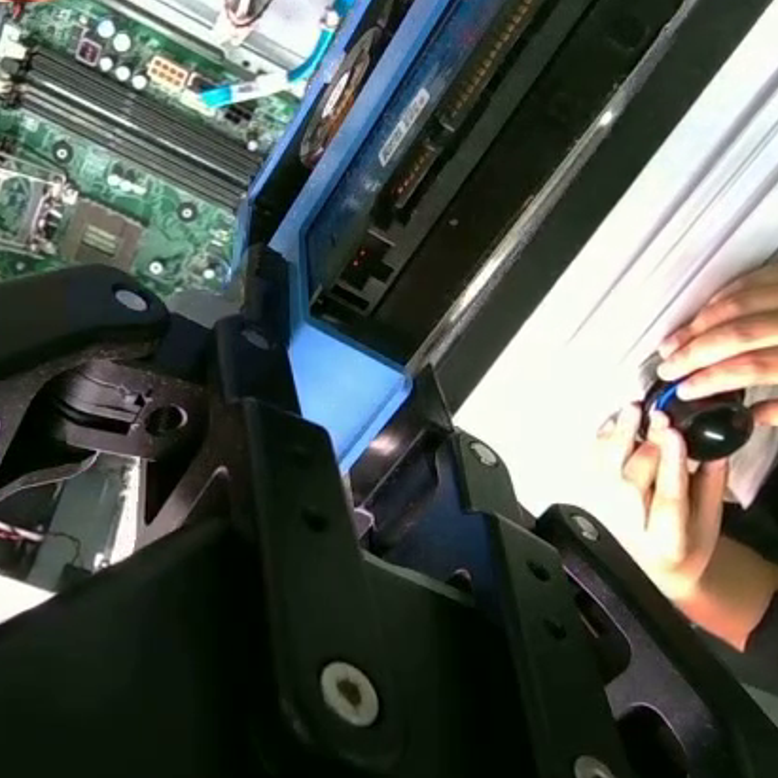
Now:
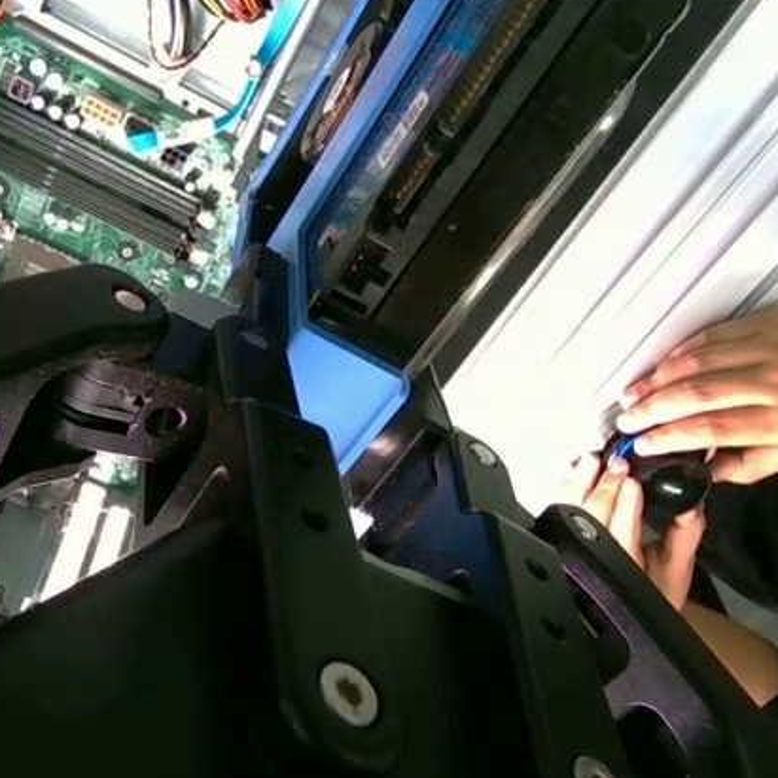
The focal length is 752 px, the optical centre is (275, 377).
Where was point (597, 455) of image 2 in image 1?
[638, 405]
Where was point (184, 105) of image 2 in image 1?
[245, 65]
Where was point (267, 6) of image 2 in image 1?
out of view
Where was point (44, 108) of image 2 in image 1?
[111, 69]
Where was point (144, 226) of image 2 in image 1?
[205, 185]
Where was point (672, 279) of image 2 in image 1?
[709, 228]
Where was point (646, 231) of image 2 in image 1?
[685, 182]
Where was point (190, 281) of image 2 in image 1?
hidden
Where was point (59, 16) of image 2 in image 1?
out of view
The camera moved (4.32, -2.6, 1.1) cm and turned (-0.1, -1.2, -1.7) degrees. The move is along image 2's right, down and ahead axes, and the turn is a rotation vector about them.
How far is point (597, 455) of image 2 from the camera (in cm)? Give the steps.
In image 1: (638, 405)
Lens distortion: small
Without the rotation = (638, 405) rotated by (0.1, 1.2, 1.7) degrees = (657, 415)
Disparity in x = 657 - 597 = 60 px
Pixels from centre = 657 - 275 = 382 px
Depth = (focal length * move right - pixels from centre * move ahead) / disparity = (752 * 4.32 - 382 * 1.1) / 60 = (3248.64 - 420.2) / 60 = 2828.44 / 60 = 47.1 cm
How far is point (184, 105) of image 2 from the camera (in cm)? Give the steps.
In image 1: (245, 65)
Lens distortion: small
Without the rotation = (245, 65) rotated by (0.1, 1.2, 1.7) degrees = (270, 63)
Disparity in x = 270 - 184 = 86 px
Pixels from centre = 270 - 275 = -5 px
Depth = (focal length * move right - pixels from centre * move ahead) / disparity = (752 * 4.32 - (-5) * 1.1) / 86 = (3248.64 - (-5.5)) / 86 = 3254.14 / 86 = 37.8 cm
